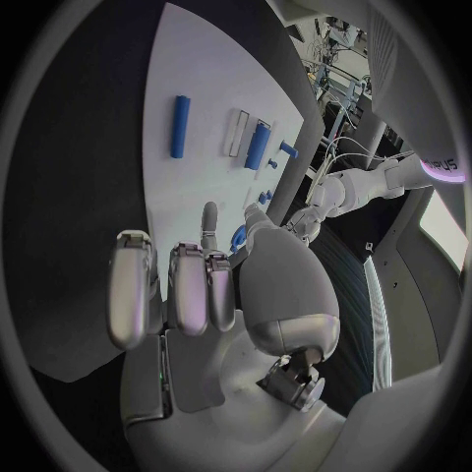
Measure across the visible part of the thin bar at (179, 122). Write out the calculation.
Real size ≈ 5.0 cm
Opposite edges: (175, 157), (183, 96)
Apparent size = √((183 - 175)² + (157 - 96)²) = 62 px
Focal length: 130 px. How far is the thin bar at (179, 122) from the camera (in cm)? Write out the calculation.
Depth = focal length · real size / apparent size = 130 · 5.0 / 62 = 10.5 cm
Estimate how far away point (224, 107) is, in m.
0.14
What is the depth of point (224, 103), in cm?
13.4
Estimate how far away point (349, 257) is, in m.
1.90
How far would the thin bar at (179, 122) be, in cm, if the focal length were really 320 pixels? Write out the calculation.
Depth = focal length · real size / apparent size = 320 · 5.0 / 62 = 25.8 cm
